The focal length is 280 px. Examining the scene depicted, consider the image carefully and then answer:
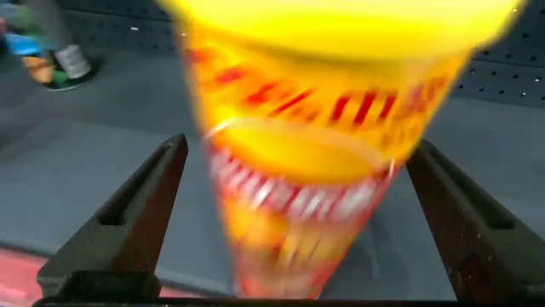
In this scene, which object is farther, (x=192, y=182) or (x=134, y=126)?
(x=134, y=126)

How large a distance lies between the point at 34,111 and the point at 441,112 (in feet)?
1.612

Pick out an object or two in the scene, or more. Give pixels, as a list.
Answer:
- can (298, 196)

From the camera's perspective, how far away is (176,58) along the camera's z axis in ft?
1.370

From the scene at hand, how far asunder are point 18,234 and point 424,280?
1.046 feet

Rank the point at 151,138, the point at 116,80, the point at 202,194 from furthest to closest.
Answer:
the point at 116,80
the point at 151,138
the point at 202,194

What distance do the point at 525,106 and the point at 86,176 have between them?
514mm

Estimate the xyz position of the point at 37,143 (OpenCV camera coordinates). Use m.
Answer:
(-0.245, -0.011, 0.291)

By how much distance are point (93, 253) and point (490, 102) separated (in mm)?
461

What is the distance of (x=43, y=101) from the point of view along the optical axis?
33.7cm

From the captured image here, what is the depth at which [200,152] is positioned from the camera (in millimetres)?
292

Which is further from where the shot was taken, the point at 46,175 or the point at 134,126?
the point at 134,126

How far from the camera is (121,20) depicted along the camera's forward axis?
0.397 meters

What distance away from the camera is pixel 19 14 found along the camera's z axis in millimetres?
287

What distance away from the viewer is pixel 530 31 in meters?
0.306

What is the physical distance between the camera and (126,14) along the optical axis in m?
0.391

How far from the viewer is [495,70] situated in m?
0.339

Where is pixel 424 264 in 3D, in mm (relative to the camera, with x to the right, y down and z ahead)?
(119, 87, 221)
